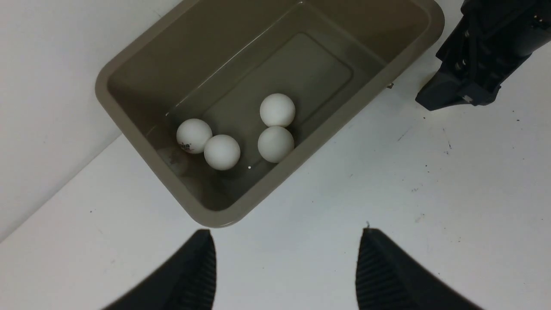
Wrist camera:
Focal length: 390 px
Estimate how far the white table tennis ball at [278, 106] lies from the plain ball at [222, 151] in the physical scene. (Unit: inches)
3.1

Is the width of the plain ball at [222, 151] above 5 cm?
no

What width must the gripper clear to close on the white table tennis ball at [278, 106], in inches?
1.5

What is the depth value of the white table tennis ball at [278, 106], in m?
0.424

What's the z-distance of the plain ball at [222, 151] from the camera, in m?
0.414

